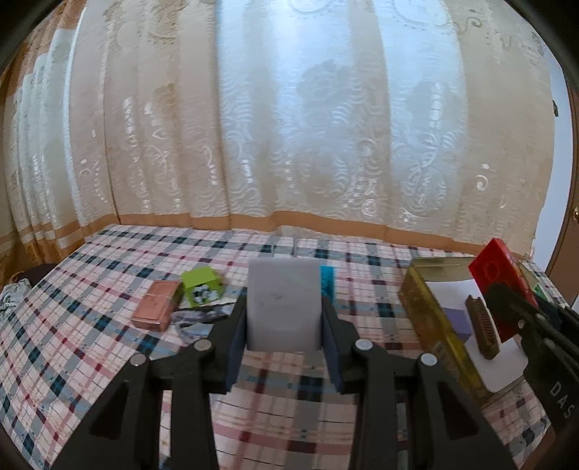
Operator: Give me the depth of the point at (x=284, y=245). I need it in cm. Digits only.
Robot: 36.1
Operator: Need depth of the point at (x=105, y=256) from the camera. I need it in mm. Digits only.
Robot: 317
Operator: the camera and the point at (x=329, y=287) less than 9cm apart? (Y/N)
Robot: N.
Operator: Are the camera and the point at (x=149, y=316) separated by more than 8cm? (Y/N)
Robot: Y.
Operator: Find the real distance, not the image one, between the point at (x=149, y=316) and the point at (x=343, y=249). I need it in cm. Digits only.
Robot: 29.4
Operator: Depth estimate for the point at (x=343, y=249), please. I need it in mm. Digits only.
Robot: 352
